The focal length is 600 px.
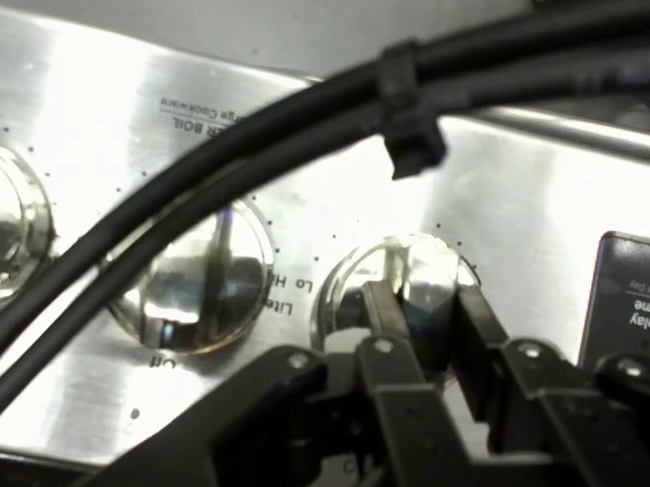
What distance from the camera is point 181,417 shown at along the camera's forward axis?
0.338 feet

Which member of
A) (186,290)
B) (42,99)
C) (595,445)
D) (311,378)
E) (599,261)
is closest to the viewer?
(595,445)

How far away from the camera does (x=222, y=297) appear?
16.3 centimetres

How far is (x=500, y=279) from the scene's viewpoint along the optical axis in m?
0.201

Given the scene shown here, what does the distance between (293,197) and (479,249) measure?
0.211ft

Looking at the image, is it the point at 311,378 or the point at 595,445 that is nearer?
the point at 595,445

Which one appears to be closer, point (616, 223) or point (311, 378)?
point (311, 378)

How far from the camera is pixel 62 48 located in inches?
7.25

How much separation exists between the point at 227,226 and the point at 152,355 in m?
0.052

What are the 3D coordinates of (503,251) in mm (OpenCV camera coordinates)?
(60, 3, 201)

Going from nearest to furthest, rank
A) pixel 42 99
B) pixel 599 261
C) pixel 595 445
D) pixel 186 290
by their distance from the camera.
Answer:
pixel 595 445
pixel 186 290
pixel 42 99
pixel 599 261

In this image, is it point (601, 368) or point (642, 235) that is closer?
point (601, 368)

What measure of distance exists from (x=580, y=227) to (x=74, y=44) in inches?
6.82

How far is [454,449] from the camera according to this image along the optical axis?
0.091 meters

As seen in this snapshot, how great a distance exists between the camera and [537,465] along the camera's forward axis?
0.322 feet

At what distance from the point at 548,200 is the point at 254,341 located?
109mm

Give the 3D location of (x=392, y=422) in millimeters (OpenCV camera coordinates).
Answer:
(11, 29, 96)

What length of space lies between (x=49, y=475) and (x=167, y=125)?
0.114 meters

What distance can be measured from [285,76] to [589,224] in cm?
11.3

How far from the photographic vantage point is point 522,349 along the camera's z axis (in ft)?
0.430

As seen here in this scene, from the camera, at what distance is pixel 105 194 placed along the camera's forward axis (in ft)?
0.614

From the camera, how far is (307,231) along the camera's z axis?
0.194 meters

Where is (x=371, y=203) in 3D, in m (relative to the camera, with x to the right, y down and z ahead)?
(0.015, -0.013, 0.197)
